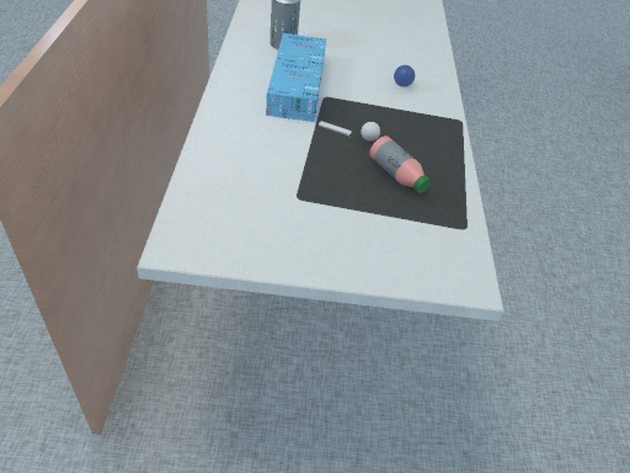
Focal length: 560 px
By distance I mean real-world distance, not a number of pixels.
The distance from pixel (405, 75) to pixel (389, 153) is 0.303 meters.
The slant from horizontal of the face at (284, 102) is 89 deg.
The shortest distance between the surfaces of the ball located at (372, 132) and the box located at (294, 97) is 0.100 meters.
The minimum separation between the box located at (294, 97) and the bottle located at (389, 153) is 0.155 meters.
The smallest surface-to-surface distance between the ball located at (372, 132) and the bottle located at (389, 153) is 0.036 meters.
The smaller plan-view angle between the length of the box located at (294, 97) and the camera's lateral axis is 85 deg.
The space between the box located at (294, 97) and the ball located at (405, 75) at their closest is 0.162 meters.
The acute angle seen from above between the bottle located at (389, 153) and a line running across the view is 55 deg.
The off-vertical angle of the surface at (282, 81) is 90 deg.
